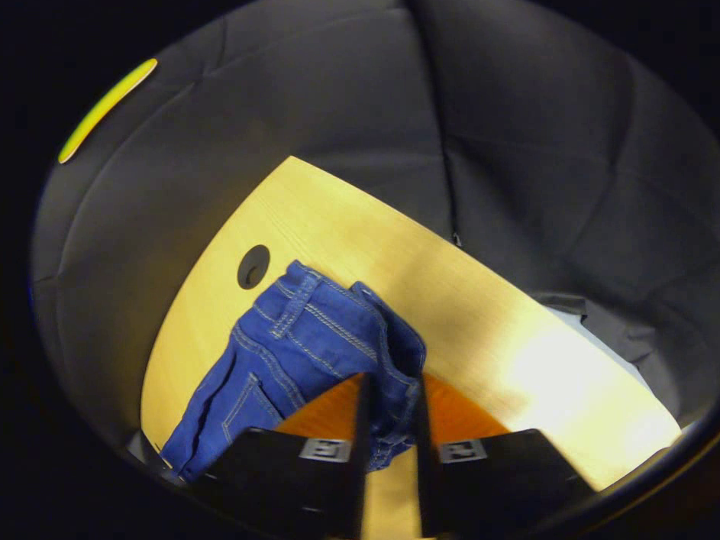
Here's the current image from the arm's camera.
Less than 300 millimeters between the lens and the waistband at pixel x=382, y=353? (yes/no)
yes

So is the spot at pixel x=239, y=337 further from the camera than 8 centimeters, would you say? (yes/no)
yes

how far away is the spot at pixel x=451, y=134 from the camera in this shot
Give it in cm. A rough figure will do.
30 centimeters

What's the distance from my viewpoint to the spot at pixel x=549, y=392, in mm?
88 millimeters

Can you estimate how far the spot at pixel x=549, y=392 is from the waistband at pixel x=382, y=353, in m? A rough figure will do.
0.10 meters

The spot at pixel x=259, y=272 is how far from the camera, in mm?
224 millimeters

